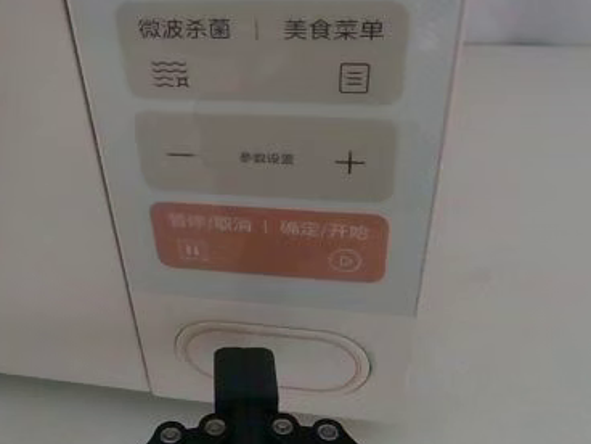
Guess how far the button is from the lens.
A) 7.3 in B) 2.9 in C) 4.6 in D) 11.6 in
Answer:
A
The orange-pink key — real length?
A) 0.9 in B) 1.5 in C) 3.7 in D) 2.3 in
Answer:
D
Depth of the orange-pink key from the viewer?
A) 6.3 in B) 13.1 in
Answer:
A
